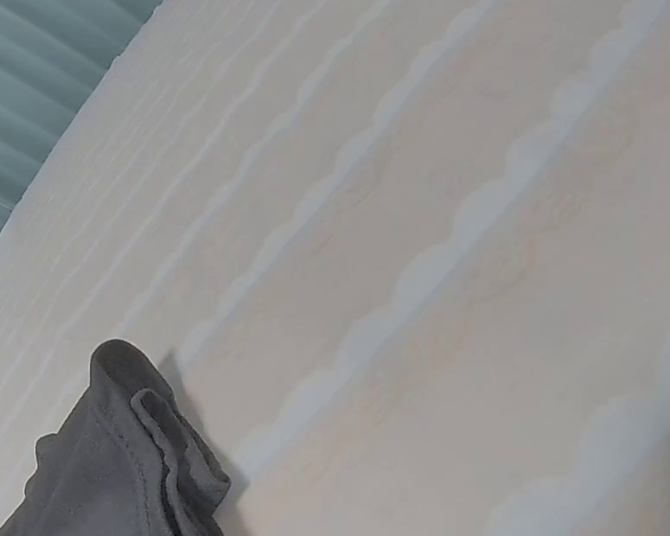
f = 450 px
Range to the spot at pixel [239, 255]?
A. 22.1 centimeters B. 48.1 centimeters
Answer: A.
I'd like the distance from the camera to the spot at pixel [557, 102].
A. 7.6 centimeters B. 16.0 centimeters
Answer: B.
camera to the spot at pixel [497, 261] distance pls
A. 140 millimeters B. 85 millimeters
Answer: A.
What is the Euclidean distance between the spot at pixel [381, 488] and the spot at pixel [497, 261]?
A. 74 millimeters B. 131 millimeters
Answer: A.
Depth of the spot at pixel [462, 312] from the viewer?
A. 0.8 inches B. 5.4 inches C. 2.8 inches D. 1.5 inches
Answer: B.
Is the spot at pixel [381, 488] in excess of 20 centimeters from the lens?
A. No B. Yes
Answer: A.
